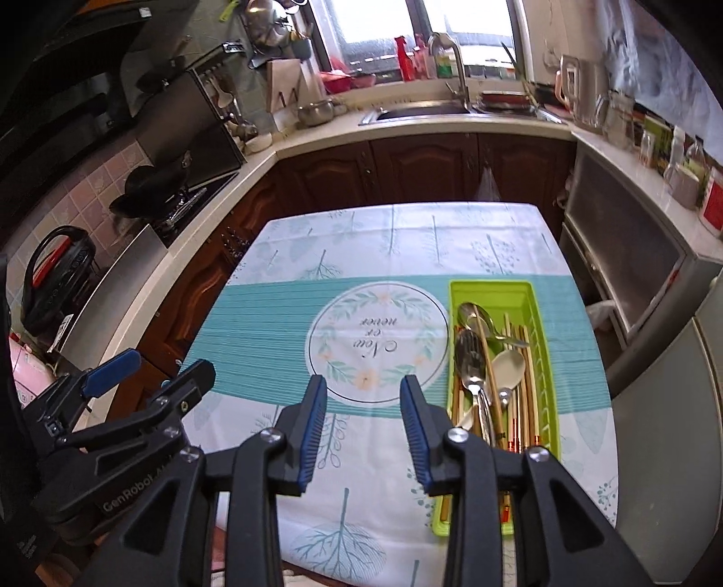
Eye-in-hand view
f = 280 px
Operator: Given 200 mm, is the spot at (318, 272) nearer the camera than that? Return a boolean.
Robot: False
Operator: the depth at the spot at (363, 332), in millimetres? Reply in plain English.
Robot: It's roughly 383 mm from the lens.
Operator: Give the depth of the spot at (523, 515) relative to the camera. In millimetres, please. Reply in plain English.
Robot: Somewhere near 53 mm.
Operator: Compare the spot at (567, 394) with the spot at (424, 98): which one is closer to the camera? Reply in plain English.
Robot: The closer one is the spot at (567, 394).
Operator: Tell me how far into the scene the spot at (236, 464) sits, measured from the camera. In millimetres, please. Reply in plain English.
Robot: 63 mm from the camera.
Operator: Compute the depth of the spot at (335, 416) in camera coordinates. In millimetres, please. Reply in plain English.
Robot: The camera is 312 mm from the spot at (335, 416).
